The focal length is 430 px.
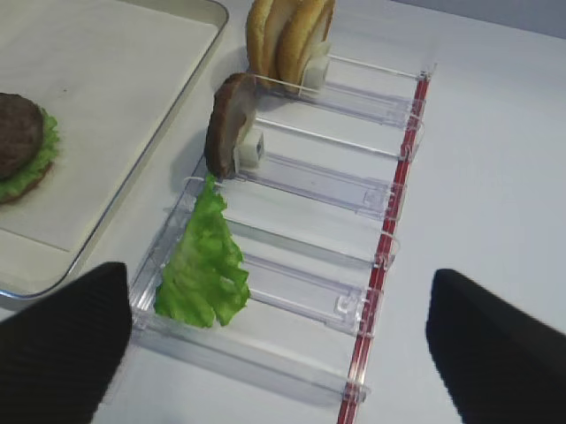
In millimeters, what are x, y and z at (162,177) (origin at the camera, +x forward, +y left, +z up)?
(397, 113, 20)

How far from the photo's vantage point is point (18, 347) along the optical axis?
7.2 cm

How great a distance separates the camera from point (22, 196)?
0.378 metres

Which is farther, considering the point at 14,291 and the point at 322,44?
the point at 322,44

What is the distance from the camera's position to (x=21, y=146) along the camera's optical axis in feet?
1.179

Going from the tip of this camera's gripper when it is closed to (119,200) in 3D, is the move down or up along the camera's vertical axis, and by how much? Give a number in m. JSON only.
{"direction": "up", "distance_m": 0.023}

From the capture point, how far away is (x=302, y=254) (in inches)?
14.21

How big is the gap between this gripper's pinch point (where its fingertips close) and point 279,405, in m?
0.215

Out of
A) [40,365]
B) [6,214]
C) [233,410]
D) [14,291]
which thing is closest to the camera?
[40,365]

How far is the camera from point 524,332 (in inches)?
3.37

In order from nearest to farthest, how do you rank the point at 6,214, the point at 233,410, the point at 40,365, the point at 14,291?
the point at 40,365 → the point at 233,410 → the point at 14,291 → the point at 6,214

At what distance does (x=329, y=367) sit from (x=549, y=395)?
0.258 metres

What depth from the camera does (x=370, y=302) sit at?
34.1 centimetres

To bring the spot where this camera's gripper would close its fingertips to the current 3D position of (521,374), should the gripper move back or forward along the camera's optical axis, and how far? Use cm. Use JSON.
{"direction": "back", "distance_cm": 4.1}

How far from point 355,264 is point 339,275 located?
0.017 meters

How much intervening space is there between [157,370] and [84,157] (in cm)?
20.8

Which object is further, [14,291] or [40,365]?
[14,291]

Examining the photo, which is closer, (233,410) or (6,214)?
(233,410)

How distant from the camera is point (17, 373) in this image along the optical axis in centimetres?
7.0

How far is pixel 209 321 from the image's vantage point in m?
0.301

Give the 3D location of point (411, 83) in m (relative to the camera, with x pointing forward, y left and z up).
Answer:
(0.466, -0.136, 0.124)

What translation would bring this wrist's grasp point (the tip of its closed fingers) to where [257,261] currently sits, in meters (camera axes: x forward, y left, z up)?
(0.234, 0.022, -0.027)

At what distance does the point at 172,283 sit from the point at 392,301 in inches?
6.67

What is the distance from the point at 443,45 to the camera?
1.633 ft

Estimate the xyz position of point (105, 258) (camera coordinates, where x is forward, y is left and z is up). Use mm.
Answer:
(355, 147, -49)

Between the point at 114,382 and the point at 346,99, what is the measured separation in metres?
0.332

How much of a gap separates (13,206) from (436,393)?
1.215 feet
